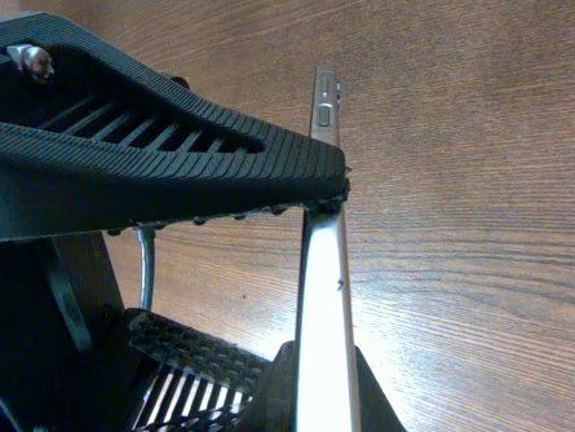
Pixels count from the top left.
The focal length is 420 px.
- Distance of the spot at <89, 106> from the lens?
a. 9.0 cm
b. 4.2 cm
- a. 9.0 cm
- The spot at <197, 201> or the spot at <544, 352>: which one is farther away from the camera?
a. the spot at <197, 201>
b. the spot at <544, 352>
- b. the spot at <544, 352>
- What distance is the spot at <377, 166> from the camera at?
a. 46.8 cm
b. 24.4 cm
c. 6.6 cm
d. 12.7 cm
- b. 24.4 cm
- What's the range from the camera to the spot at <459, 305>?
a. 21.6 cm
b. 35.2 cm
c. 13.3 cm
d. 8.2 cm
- a. 21.6 cm
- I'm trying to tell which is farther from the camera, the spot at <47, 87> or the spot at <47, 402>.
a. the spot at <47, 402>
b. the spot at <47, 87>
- a. the spot at <47, 402>
